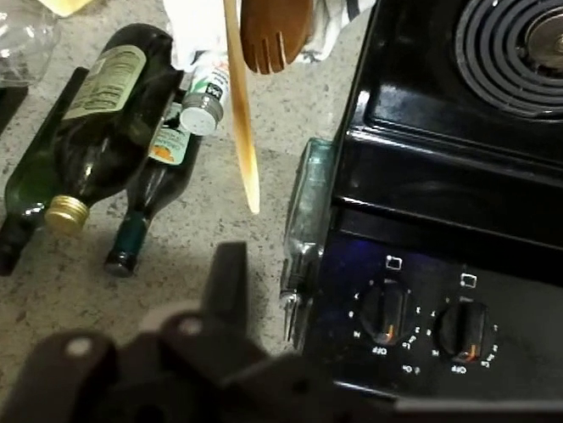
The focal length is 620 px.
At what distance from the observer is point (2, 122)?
0.788m

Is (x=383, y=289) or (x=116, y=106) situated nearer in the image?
(x=383, y=289)

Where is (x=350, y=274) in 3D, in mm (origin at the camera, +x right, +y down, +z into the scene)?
(65, 59, 584)

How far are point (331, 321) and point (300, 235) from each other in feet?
0.569

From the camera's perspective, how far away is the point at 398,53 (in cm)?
60.7

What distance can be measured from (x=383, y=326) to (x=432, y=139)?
235mm

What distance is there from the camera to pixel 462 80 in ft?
1.976

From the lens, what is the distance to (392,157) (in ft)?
2.248

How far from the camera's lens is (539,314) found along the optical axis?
579 millimetres

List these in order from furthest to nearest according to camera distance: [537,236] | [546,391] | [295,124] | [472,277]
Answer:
[295,124]
[537,236]
[472,277]
[546,391]

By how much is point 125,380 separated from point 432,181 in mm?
600

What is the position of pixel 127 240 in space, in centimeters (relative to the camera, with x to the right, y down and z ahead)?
(-16.4, 3.1, 67.1)

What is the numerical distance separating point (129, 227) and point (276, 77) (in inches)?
9.40

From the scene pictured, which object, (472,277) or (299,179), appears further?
(299,179)

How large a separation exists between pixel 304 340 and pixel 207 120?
0.252 meters

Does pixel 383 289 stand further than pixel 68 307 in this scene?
No

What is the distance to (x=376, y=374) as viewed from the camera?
0.553 metres

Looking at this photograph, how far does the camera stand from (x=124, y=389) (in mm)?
112

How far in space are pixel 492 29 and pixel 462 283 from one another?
235mm

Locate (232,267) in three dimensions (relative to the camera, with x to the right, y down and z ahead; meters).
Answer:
(-0.011, 0.013, 0.141)

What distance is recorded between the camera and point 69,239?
0.718 meters

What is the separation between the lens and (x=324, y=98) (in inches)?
28.87

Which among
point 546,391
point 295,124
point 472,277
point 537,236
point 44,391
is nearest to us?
point 44,391
